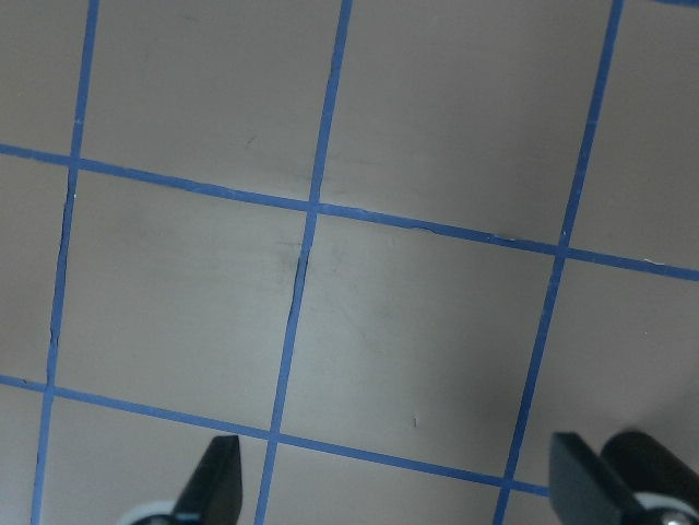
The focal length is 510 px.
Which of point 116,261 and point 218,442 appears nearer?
point 218,442

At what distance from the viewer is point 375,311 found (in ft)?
1.634

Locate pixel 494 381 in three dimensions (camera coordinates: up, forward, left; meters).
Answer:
(-0.118, 0.499, -0.138)

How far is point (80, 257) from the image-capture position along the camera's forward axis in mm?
511

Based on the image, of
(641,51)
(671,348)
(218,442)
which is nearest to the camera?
(218,442)

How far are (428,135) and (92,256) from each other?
35.5cm

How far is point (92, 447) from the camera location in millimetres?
534

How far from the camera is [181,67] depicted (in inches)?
19.00

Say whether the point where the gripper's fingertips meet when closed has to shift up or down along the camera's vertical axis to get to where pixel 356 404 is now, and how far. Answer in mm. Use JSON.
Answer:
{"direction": "down", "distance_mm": 85}

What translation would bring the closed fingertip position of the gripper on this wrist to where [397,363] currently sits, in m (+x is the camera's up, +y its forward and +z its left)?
(-0.043, 0.342, -0.031)

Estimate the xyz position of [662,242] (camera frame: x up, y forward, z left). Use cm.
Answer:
(1.8, 47.3, -28.9)

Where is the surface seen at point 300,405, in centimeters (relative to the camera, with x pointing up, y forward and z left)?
(-14.6, 51.4, 5.4)

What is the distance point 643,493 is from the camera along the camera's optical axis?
1.452 feet

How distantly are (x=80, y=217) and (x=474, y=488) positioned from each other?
1.583ft

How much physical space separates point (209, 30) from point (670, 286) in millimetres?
499

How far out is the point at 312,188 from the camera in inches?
19.21

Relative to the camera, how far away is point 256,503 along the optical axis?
529mm

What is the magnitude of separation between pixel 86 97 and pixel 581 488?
53.1cm

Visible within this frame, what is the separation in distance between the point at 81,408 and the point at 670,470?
56.6 centimetres

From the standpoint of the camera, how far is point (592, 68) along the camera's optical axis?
46.0 cm

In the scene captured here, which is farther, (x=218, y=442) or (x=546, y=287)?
(x=546, y=287)

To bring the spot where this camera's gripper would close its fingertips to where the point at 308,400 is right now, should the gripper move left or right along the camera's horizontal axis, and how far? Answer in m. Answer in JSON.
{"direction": "left", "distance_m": 0.058}

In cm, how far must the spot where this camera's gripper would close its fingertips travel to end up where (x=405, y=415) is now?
36.3

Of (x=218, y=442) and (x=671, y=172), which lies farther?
(x=671, y=172)

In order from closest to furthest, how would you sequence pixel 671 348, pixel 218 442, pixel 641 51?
1. pixel 218 442
2. pixel 641 51
3. pixel 671 348

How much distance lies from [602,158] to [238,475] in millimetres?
446

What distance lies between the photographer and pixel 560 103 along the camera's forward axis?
0.465 meters
